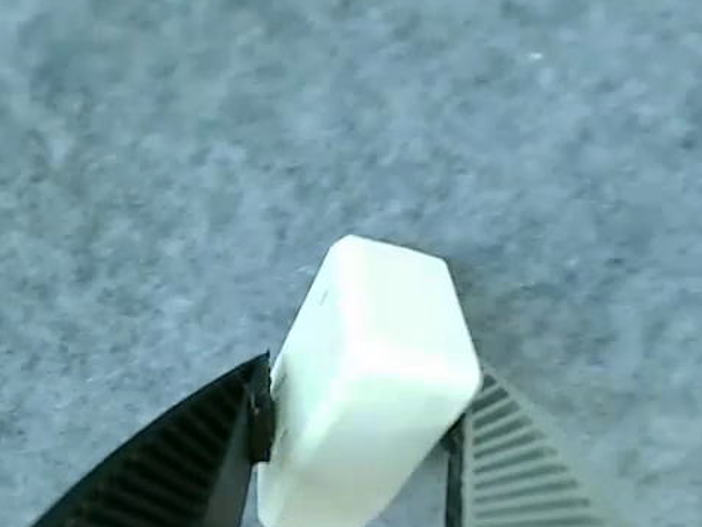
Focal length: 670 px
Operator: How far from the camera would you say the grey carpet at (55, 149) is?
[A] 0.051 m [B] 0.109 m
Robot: B
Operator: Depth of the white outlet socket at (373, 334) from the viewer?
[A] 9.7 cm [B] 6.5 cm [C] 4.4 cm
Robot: A
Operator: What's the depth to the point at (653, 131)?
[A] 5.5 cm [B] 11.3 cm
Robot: B
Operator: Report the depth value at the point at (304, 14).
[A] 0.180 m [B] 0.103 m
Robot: B
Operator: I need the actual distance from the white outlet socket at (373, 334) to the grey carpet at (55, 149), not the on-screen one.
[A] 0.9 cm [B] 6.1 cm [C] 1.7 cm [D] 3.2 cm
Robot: B
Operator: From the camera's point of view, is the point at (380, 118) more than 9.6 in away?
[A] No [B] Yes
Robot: A
